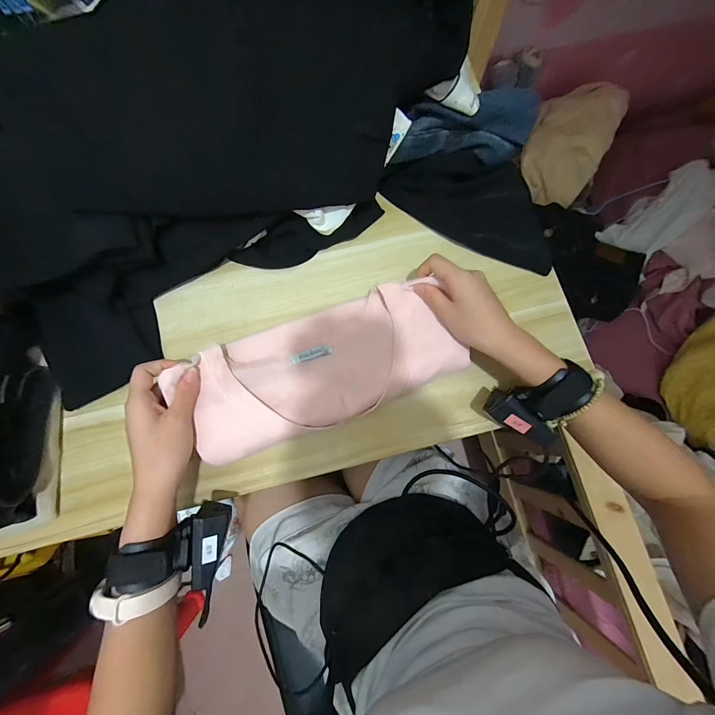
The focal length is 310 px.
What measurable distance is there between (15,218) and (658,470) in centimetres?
63.2

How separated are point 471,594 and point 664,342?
2.683 feet

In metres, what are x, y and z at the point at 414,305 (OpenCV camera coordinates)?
(0.065, -0.059, 0.353)

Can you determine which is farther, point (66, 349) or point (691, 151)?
point (691, 151)

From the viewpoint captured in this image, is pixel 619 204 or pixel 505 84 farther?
pixel 619 204

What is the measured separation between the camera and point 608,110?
62.0cm

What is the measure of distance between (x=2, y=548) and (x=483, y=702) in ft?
1.605

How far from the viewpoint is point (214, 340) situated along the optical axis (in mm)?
373

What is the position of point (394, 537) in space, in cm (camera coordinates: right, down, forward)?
(5.0, 24.8, 42.7)

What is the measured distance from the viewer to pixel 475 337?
0.310m

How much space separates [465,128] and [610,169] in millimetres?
641

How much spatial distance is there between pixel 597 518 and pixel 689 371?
1.801 ft

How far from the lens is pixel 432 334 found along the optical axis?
1.130 feet

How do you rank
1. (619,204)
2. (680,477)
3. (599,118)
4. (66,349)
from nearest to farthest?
1. (680,477)
2. (66,349)
3. (599,118)
4. (619,204)

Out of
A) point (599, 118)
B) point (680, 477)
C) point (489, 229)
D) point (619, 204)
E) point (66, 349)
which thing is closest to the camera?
point (680, 477)

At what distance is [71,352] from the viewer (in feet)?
1.136

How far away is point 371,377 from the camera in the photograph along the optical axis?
33.7 cm

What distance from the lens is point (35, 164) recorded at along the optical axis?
299mm

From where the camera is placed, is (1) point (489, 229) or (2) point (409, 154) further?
(1) point (489, 229)

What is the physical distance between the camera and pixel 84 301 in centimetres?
34.5

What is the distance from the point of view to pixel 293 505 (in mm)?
488

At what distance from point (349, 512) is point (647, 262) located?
854 mm

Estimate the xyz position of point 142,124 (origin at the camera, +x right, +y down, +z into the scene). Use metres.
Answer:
(-0.219, -0.237, 0.316)
